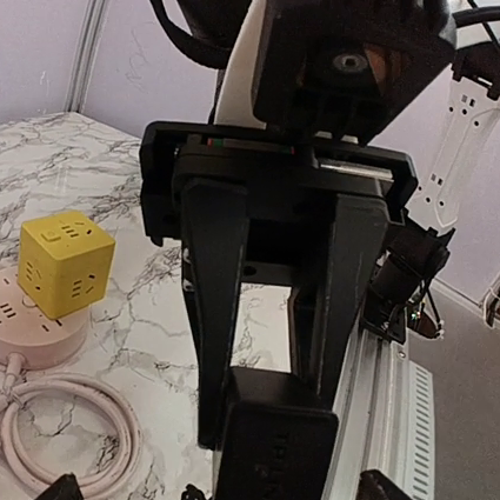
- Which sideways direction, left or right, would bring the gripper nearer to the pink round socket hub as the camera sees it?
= left
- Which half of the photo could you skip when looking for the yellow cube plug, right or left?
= right
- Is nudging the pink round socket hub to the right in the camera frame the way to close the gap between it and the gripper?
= yes
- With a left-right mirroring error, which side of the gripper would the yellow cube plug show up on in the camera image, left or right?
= right
